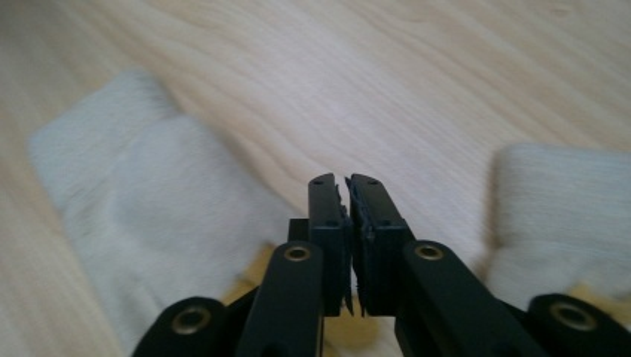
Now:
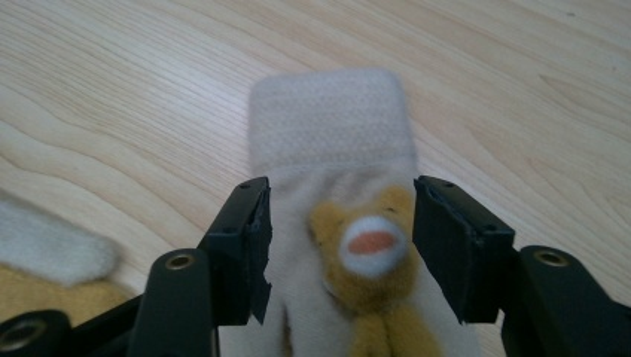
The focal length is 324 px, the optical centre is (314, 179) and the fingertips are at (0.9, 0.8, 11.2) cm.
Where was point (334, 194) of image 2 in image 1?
[590, 279]
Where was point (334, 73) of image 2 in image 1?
[602, 156]
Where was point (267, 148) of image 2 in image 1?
[529, 218]
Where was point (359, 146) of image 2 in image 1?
[625, 239]
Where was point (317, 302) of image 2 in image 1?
out of view
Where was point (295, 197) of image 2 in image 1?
[552, 273]
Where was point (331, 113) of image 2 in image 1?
[600, 199]
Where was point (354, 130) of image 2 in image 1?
[624, 222]
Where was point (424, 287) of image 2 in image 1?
out of view
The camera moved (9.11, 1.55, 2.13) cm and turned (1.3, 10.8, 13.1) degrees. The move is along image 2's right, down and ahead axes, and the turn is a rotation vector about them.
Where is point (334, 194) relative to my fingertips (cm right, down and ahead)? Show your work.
Same point in image 1: (590, 279)
Lens distortion: small
With the camera's turn undone = (590, 279) rotated by (-1.3, -10.8, -13.1) degrees = (513, 223)
Disparity in x = 513 − 334 = 179 px
Pixels from centre = 513 − 314 = 199 px
Depth = (focal length × move right − pixels from centre × move ahead) ÷ disparity = (324 × 9.11 − 199 × 2.13) ÷ 179 = (2951.64 − 423.87) ÷ 179 = 2527.77 ÷ 179 = 14.1 cm
Right of the camera = (x − centre x) × depth ÷ focal length = (334 − 314) × 14.1 ÷ 324 = 0.9 cm
Down from the camera = (y − centre y) × depth ÷ focal length = (194 − 179) × 14.1 ÷ 324 = 0.7 cm
From the fingertips = (right, down, depth) − fingertips = (0.9, 0.7, 14.1) − (0.9, 0.8, 11.2) = (0.0, -0.1, 2.9) cm
Is that point where the fingertips would close? no
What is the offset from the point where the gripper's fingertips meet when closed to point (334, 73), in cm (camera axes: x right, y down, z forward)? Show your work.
Same point in image 1: (602, 156)
Lens distortion: small
With the camera's turn undone = (602, 156) rotated by (-1.3, -10.8, -13.1) degrees = (497, 116)
Disparity in x = 497 − 334 = 163 px
Pixels from centre = 497 − 314 = 183 px
Depth = (focal length × move right − pixels from centre × move ahead) ÷ disparity = (324 × 9.11 − 183 × 2.13) ÷ 163 = (2951.64 − 389.79) ÷ 163 = 2561.85 ÷ 163 = 15.7 cm
Right of the camera = (x − centre x) × depth ÷ focal length = (334 − 314) × 15.7 ÷ 324 = 1.0 cm
Down from the camera = (y − centre y) × depth ÷ focal length = (73 − 179) × 15.7 ÷ 324 = -5.1 cm
From the fingertips = (right, down, depth) − fingertips = (1.0, -5.1, 15.7) − (0.9, 0.8, 11.2) = (0.1, -5.9, 4.5) cm
Is that point where the fingertips would close? no
